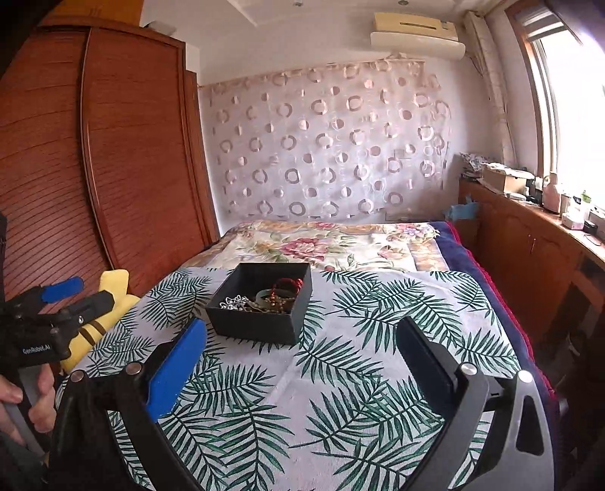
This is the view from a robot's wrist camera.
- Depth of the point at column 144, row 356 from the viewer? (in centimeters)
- 28.1 cm.
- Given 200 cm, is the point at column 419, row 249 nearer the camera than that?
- Yep.
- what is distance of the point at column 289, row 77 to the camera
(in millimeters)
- 1682 mm.
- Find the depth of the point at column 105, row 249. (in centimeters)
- 71.4 cm.
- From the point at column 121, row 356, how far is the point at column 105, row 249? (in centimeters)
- 70.2 cm.
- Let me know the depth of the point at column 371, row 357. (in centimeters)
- 26.2 cm.
